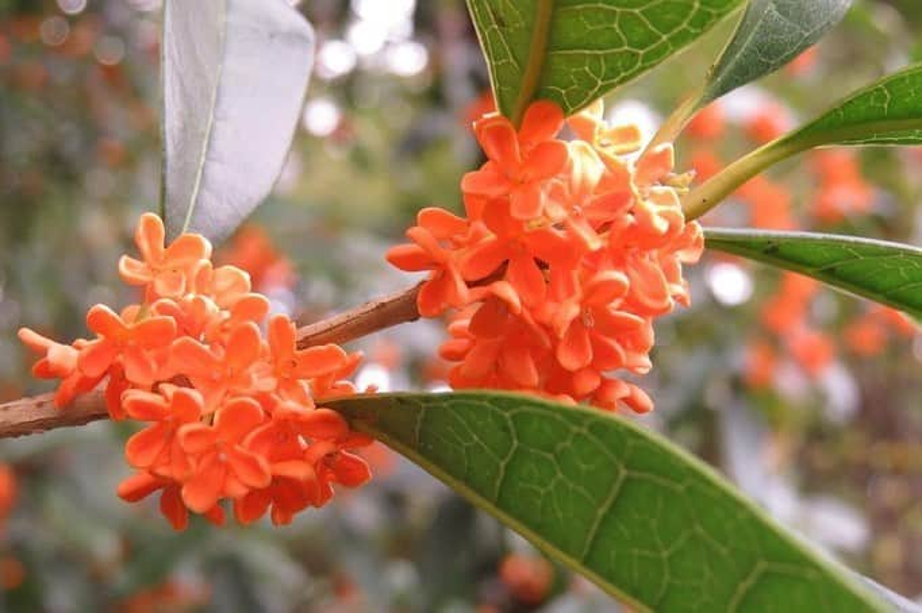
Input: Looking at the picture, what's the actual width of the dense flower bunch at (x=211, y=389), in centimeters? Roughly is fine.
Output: 3 cm.
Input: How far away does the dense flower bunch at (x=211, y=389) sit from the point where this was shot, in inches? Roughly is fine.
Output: 6 in.
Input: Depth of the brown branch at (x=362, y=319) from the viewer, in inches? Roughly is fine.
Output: 6 in.
